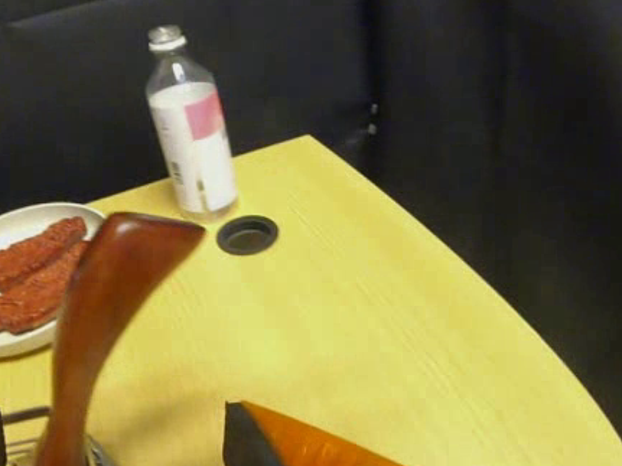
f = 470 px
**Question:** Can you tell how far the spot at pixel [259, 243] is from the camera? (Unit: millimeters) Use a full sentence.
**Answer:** The spot at pixel [259, 243] sits 381 mm from the camera.

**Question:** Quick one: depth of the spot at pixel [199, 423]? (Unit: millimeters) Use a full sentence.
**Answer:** The camera sees the spot at pixel [199, 423] at a depth of 245 mm.

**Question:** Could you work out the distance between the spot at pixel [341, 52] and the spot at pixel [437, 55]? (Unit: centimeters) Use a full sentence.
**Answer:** The distance of the spot at pixel [341, 52] from the spot at pixel [437, 55] is about 15.7 cm.

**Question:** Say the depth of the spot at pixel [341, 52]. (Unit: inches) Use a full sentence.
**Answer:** The spot at pixel [341, 52] appears at a camera distance of 26.7 in.

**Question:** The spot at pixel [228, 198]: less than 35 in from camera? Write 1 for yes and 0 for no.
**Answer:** 1

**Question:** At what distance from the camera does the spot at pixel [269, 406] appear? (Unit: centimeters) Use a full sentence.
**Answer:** Seen from the camera, the spot at pixel [269, 406] lies at a depth of 25.7 cm.

